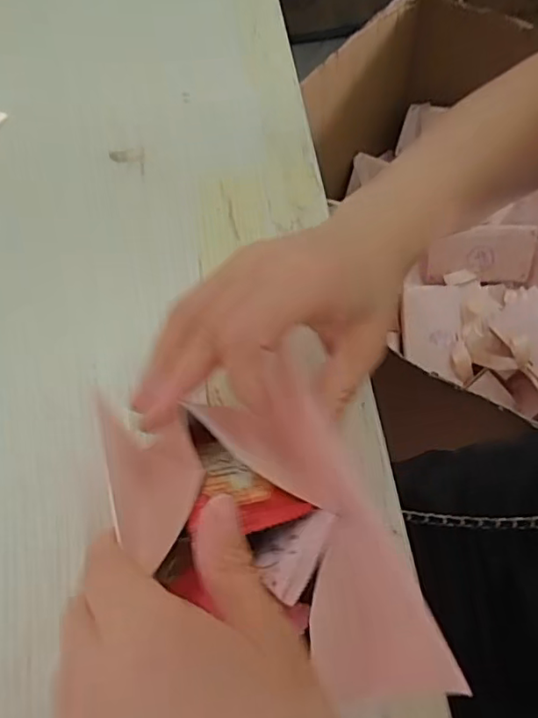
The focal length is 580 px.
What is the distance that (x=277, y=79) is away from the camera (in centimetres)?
46.0

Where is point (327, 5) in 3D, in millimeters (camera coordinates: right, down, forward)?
(145, -810, 1453)

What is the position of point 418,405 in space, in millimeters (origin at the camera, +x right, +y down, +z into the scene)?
(164, 57, 621)

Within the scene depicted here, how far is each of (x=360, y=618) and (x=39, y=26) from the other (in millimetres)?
572

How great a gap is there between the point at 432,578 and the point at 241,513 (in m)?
0.220

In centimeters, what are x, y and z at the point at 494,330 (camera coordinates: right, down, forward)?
(32.6, -3.2, 82.8)

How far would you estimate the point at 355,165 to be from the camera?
43.39 inches

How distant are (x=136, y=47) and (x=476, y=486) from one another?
1.683 ft

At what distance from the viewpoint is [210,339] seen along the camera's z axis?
24.6 centimetres

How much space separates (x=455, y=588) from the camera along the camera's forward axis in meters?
0.392

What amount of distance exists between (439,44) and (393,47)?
0.085m

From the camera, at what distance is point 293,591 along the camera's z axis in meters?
0.237

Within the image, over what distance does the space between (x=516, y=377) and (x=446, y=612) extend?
22.53 inches

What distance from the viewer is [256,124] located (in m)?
0.439

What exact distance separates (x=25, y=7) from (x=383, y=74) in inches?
24.19

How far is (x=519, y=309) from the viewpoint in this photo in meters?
0.823

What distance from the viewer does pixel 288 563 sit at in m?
0.245

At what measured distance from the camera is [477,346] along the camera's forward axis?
857mm
